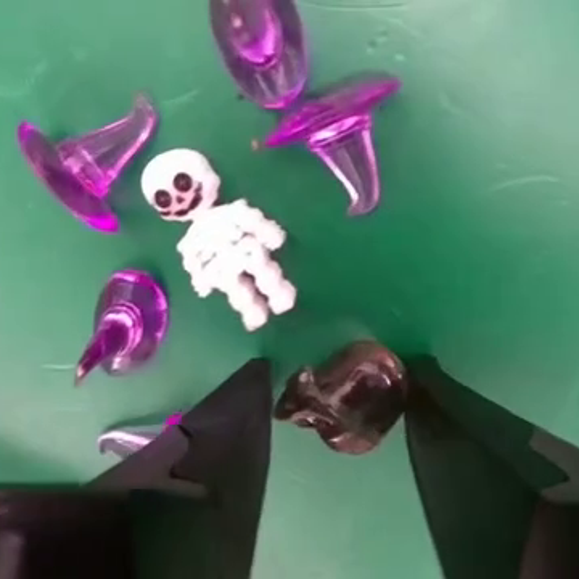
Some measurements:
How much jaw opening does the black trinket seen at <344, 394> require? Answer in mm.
I'd estimate 20 mm.
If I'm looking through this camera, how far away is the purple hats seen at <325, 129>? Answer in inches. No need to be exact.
I'd estimate 3 in.
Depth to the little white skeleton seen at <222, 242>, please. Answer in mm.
Looks like 95 mm.
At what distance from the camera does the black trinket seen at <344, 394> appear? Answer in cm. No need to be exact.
I'd estimate 9 cm.
